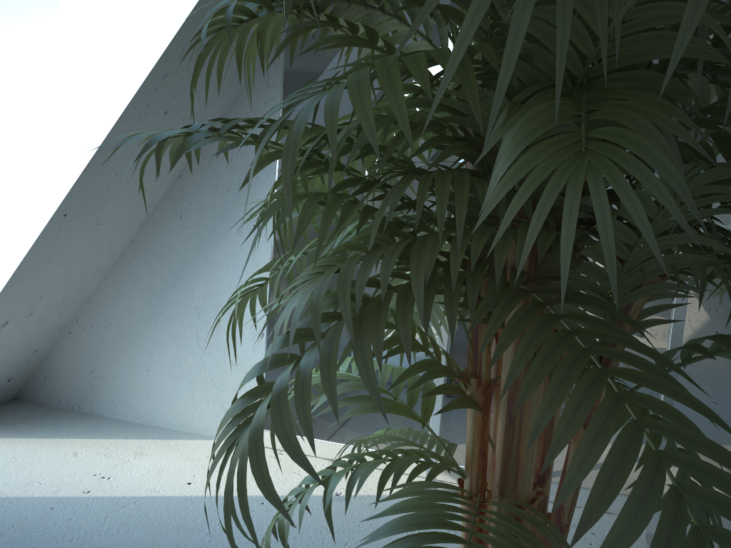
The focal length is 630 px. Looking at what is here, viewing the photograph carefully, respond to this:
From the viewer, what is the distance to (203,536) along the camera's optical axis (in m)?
1.54

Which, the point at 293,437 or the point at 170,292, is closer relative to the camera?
the point at 293,437

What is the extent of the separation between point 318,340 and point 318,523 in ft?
4.22

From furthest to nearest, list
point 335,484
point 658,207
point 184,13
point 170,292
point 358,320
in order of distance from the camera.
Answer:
point 170,292 > point 184,13 > point 335,484 > point 658,207 > point 358,320

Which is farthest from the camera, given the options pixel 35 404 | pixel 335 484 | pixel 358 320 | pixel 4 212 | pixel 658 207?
pixel 35 404

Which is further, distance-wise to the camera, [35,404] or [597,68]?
[35,404]

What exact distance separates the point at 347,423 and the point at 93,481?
0.76m

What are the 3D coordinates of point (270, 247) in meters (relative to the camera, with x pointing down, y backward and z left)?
(-0.08, -2.07, 0.31)

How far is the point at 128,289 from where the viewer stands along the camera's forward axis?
2.23m

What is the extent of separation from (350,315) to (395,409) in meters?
0.29

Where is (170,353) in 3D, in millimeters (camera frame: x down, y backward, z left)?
(277, -2201, 679)

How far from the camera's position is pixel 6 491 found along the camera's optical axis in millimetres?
1684

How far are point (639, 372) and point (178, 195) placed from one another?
1.89m

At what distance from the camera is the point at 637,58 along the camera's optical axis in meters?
0.49

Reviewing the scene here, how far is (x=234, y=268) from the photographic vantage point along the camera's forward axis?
211 centimetres

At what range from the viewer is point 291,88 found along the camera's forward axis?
6.57 ft

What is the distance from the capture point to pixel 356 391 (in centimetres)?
202

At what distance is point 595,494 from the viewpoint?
0.41 meters

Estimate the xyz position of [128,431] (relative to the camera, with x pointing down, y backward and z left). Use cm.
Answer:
(54, -217, 81)

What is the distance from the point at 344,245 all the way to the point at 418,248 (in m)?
0.08

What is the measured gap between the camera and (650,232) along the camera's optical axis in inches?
15.9

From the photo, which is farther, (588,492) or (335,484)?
(588,492)

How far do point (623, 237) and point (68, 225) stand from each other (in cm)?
171
